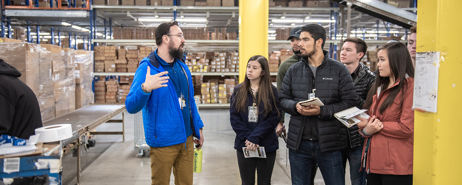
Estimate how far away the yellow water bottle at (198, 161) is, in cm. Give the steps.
Edges: (195, 146), (195, 172)
Actual span ≈ 22.2 cm
Span in pixels = 172 - 146 = 26 px
Focal length ≈ 290 px
Distance = focal length · actual span / span in pixels = 290 · 22.2 / 26 = 247.6 cm
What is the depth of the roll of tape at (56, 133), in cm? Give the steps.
Edges: (35, 134), (71, 128)
Actual span ≈ 15.7 cm
Span in pixels = √((71 - 35)² + (134 - 128)²) = 36 px
Distance = focal length · actual span / span in pixels = 290 · 15.7 / 36 = 126.5 cm
